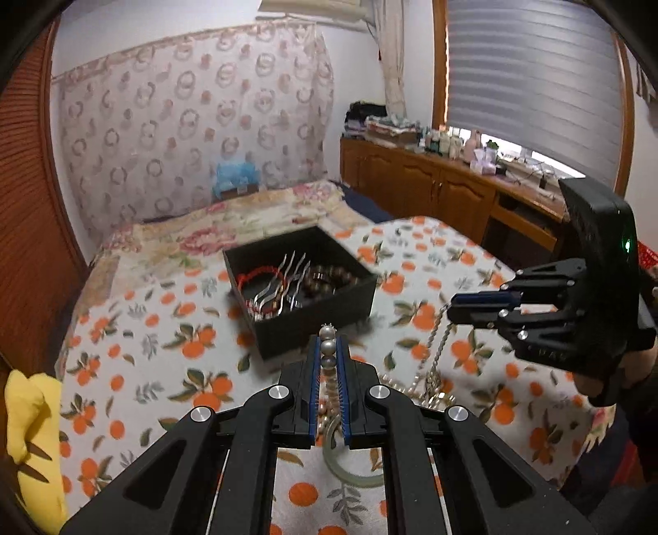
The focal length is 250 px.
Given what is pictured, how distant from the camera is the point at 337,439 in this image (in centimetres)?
17.5

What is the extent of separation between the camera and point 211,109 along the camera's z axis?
4.778 ft

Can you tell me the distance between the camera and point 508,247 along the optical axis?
132.0 centimetres

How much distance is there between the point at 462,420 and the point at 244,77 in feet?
7.252

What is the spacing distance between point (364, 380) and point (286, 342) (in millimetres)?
155

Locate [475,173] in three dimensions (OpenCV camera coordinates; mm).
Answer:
(814, -588, 1142)

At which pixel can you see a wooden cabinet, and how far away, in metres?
(432,189), 1.436 metres

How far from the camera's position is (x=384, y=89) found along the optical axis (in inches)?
70.02

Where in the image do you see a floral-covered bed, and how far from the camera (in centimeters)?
(231, 231), 107.0 centimeters

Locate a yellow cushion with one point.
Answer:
(29,432)

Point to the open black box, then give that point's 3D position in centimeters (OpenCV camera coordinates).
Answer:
(300, 287), at (-3.3, 0.9, 30.0)

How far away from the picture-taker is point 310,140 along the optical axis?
1942 millimetres

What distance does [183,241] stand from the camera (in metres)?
1.009

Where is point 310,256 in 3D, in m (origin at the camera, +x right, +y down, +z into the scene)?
(-0.024, -0.032, 0.343)

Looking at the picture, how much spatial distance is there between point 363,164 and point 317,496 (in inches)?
85.79

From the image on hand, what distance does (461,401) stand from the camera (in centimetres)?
19.6

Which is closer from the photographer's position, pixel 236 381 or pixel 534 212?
pixel 236 381

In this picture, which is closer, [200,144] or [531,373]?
[531,373]

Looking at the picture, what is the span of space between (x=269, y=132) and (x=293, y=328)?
6.724 ft

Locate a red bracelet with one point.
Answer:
(258, 276)

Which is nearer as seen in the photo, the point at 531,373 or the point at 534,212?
the point at 531,373

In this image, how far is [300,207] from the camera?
1267 mm
